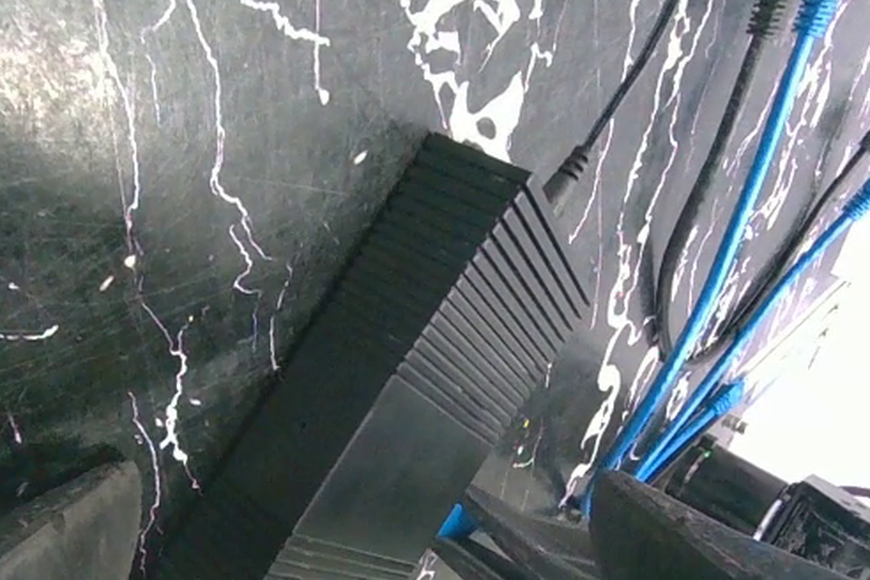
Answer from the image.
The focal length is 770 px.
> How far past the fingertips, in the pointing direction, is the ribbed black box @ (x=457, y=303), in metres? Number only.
0.037
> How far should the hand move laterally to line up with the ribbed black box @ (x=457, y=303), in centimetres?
right by 2.0
